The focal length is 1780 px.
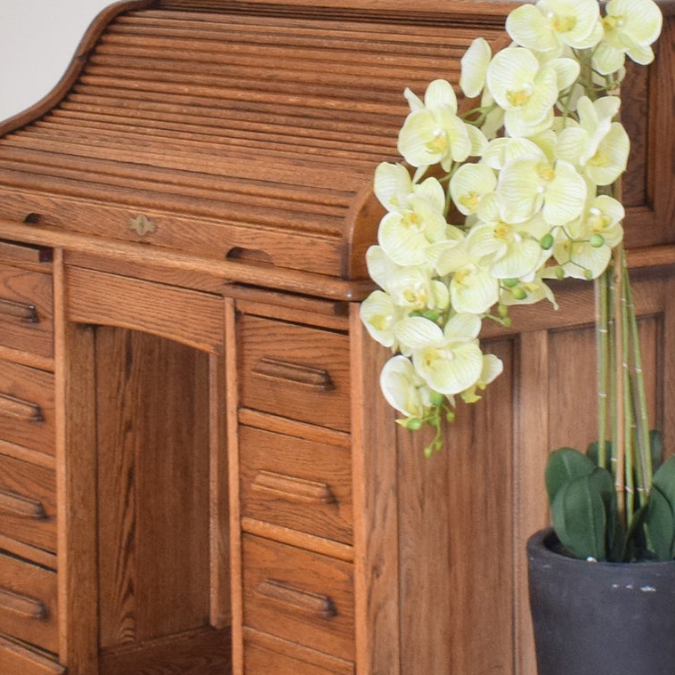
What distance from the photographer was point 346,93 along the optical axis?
2.45 metres

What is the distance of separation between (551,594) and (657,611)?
133 millimetres

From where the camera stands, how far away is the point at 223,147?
8.24 feet

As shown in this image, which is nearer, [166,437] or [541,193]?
[541,193]

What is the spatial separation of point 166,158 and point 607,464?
0.79 metres

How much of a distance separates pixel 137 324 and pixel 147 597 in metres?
0.51

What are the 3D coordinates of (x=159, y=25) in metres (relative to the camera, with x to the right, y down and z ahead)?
(-0.28, -0.50, 2.86)

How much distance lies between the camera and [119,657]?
2.81 metres

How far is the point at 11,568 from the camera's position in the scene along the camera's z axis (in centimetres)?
284

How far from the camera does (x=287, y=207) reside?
234 cm

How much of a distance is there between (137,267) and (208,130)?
224mm

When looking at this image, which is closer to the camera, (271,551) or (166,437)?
(271,551)

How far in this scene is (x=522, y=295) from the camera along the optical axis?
6.60 feet

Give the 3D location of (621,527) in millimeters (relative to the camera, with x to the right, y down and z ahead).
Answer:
(350, 235, 2191)

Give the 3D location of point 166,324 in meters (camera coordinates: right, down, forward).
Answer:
(-0.24, -0.02, 2.53)

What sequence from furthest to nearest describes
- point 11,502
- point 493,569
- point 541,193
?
point 11,502 > point 493,569 > point 541,193

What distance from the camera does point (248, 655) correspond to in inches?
95.2

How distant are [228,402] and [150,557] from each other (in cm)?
56

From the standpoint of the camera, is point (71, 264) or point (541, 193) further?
point (71, 264)

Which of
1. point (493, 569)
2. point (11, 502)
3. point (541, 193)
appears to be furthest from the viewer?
point (11, 502)

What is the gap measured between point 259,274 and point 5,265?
63 cm

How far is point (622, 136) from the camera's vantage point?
6.63 feet

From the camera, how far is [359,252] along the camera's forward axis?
2173 mm
